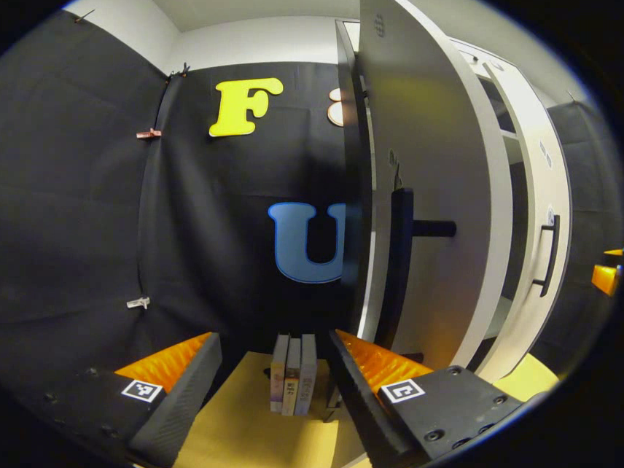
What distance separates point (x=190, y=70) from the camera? About 728 millimetres.
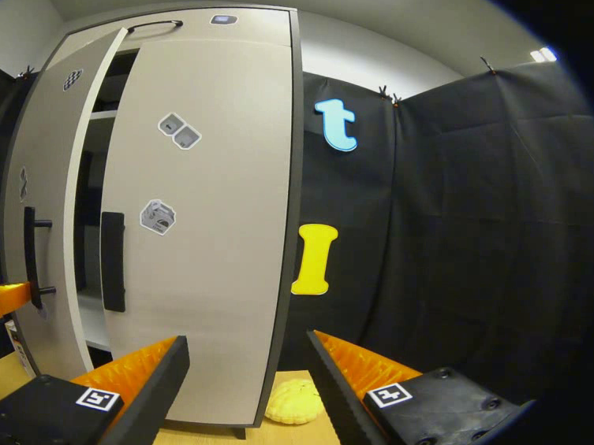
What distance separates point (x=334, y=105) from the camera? About 994 millimetres.
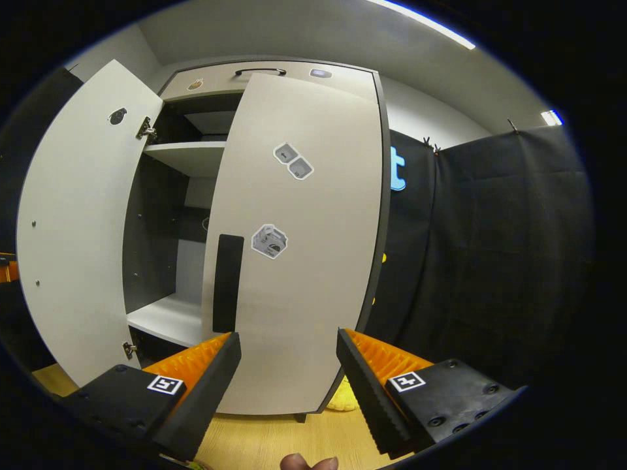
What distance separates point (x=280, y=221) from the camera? About 299 millimetres.
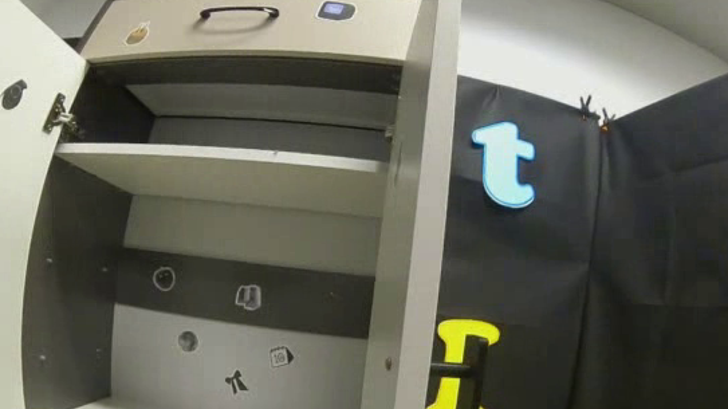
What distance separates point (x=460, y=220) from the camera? About 1081 millimetres.
